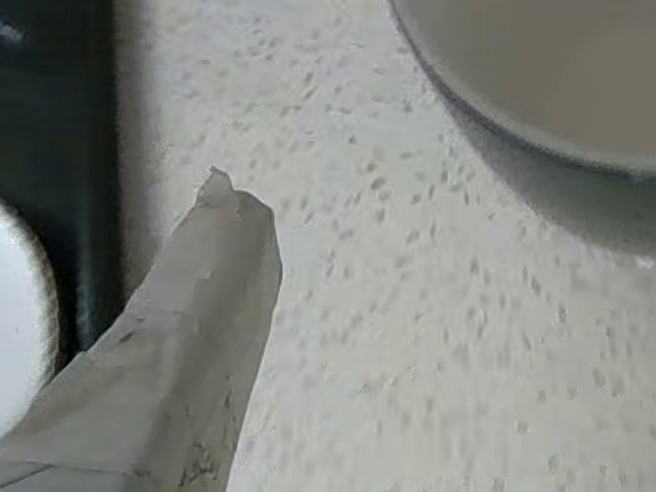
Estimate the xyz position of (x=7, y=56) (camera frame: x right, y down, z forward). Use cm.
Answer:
(-9.1, -5.6, 27.9)

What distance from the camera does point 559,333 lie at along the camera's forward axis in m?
0.197

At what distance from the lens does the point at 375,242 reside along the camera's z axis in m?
0.220

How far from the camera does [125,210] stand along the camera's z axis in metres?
0.254

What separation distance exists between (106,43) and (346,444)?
14.1 cm

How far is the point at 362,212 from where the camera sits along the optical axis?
0.733 feet

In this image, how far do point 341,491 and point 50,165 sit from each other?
12.7 centimetres

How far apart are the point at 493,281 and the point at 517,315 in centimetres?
1.0

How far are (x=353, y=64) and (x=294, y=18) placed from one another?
0.079 ft

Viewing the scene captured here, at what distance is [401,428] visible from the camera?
20.5 cm

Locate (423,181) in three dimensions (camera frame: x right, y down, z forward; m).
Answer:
(0.026, -0.017, 0.219)

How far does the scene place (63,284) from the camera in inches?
9.92

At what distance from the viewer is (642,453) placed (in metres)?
0.183

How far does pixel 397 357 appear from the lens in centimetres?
21.0

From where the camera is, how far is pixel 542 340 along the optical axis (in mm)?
198

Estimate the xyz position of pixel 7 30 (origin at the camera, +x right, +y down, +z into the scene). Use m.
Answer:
(-0.092, -0.064, 0.281)

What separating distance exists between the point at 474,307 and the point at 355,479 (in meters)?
0.051
